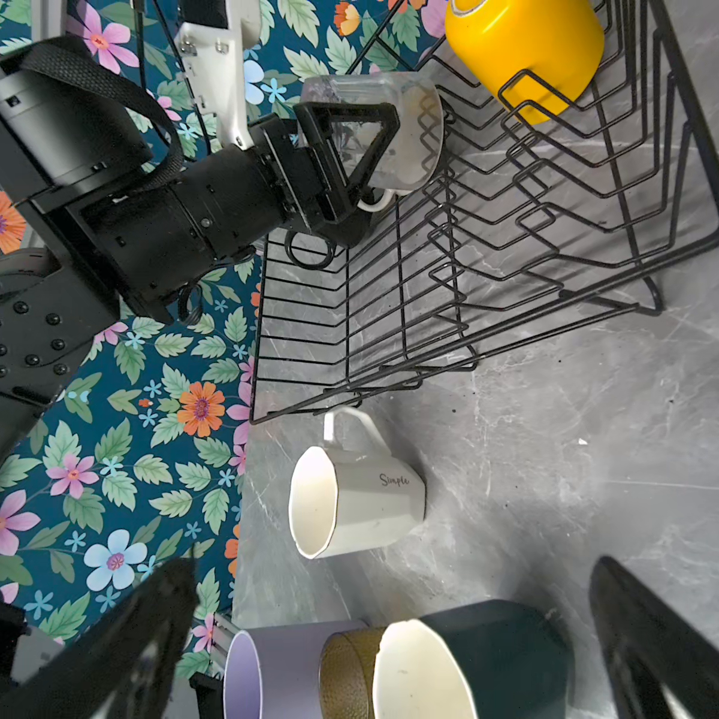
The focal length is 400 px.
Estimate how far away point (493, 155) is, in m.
0.399
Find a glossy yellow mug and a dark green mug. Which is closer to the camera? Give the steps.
Glossy yellow mug: at (505, 36), depth ≈ 26.2 cm
Dark green mug: at (477, 660), depth ≈ 21.0 cm
Depths: 21.0 < 26.2
Closer: dark green mug
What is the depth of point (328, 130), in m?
0.243
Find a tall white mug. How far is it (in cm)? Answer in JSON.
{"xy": [357, 492], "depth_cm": 32.5}
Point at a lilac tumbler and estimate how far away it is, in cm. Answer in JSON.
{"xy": [273, 655], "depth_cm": 34.0}
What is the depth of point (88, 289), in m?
0.211
